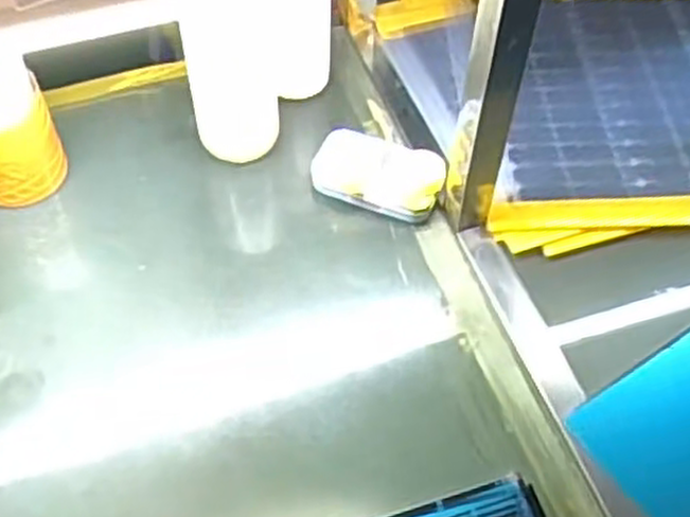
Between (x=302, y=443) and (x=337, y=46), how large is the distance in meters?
0.400

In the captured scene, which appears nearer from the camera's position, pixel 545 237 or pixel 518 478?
pixel 518 478

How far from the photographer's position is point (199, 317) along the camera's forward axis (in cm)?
63.2

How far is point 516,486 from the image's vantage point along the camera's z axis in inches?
22.17

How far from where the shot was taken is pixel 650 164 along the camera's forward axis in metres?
0.720

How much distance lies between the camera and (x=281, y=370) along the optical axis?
617 mm

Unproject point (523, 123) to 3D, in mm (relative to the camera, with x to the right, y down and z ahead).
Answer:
(161, -122, 754)

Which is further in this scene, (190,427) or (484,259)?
(484,259)

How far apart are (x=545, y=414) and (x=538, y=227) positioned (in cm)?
16.1

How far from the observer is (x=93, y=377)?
60.9cm

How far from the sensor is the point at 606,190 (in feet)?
2.329

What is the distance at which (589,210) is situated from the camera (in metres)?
0.686

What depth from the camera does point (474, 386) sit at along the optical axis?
2.037 feet

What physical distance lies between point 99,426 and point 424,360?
243 millimetres

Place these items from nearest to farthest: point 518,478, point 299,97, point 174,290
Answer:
point 518,478 < point 174,290 < point 299,97

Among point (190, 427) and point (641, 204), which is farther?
point (641, 204)

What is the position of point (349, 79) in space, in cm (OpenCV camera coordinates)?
(0.4, -16.8, 78.4)

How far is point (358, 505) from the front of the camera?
0.570m

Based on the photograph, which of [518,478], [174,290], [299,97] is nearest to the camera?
[518,478]

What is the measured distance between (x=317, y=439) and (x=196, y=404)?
9.0 cm

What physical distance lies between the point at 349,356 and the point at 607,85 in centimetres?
36.4

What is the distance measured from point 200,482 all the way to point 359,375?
139 mm

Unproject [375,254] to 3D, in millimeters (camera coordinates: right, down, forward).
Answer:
(25, -3, 683)
